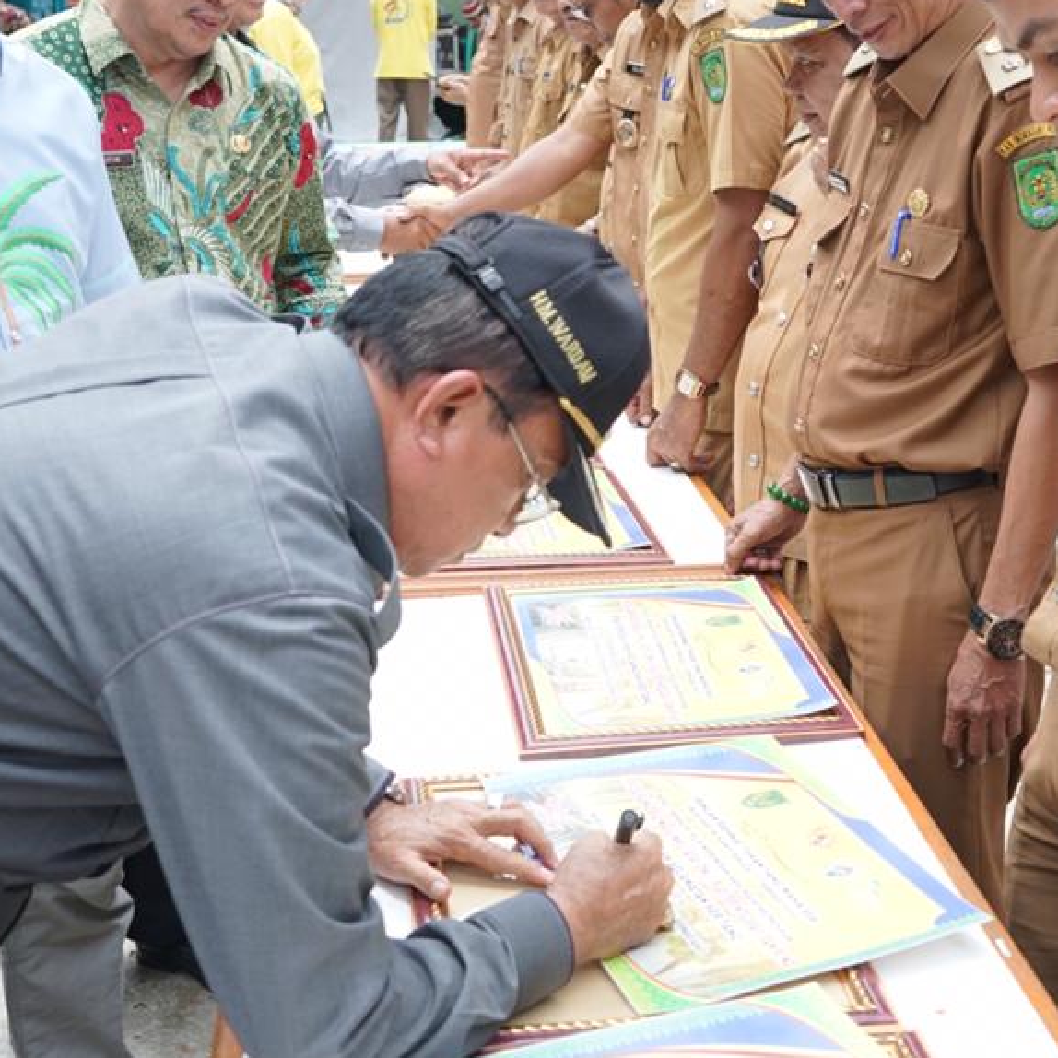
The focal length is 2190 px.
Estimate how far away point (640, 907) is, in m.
1.503
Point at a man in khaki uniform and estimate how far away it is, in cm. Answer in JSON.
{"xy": [928, 330], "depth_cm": 204.9}
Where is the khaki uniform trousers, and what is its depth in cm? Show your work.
Pixel: (916, 647)
Endpoints: (878, 511), (992, 902)
Apparent size = sqrt((992 - 878)**2 + (902 - 511)**2) = 407 px
Real size ~ 40.0 cm
Distance from the camera = focal length * real size / apparent size = 2190 * 40.0 / 407 = 215.2 cm
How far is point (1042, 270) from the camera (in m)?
1.972
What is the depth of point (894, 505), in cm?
210.9
